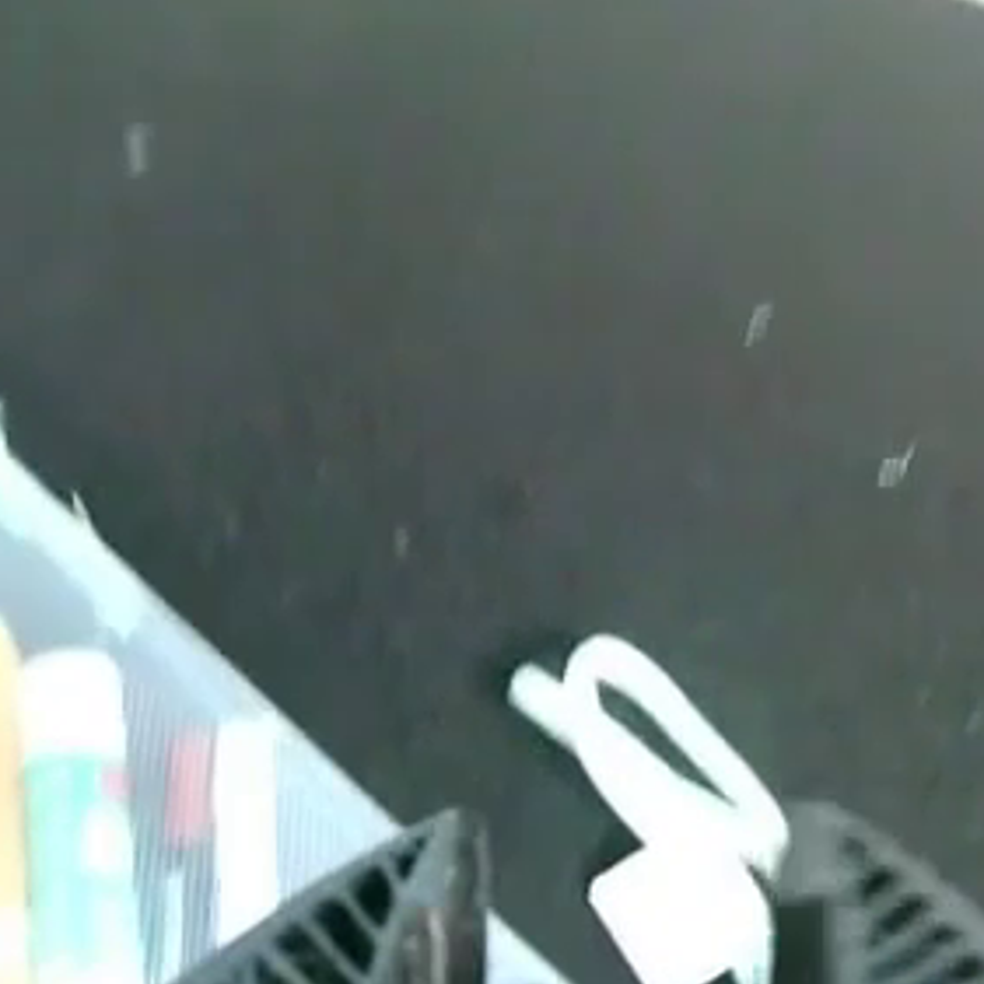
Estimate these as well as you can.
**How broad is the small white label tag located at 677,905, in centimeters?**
Just about 3.2 centimeters.

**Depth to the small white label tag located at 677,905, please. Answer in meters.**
Approximately 0.332 meters.

